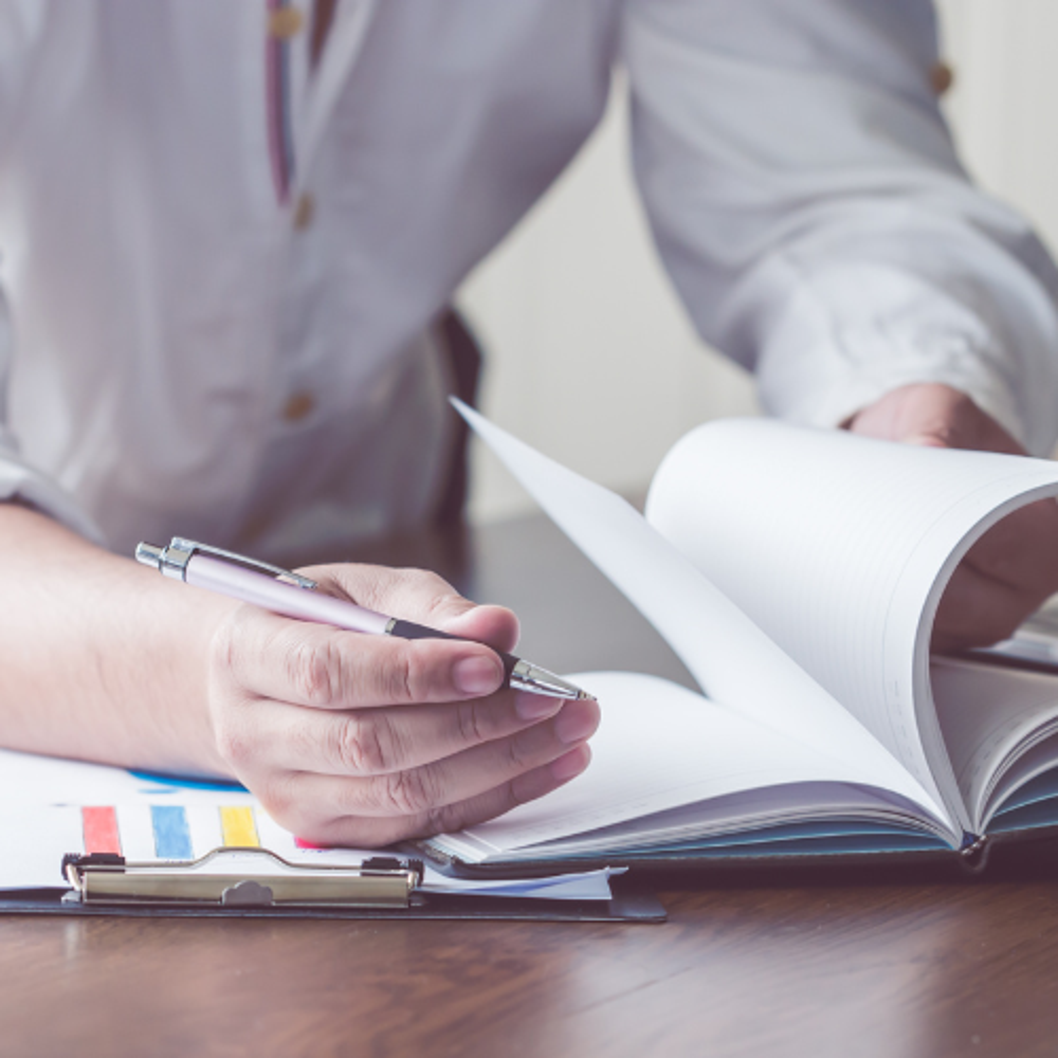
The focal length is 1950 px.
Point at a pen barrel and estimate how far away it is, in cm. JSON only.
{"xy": [282, 595], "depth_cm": 52.7}
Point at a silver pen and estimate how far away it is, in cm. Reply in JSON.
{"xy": [314, 602], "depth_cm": 52.1}
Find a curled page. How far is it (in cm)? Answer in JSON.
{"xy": [705, 623], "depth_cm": 58.7}
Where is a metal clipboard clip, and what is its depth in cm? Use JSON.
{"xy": [240, 881], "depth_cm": 50.4}
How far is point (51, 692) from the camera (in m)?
0.603
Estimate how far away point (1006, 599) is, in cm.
65.6
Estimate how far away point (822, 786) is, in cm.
54.6
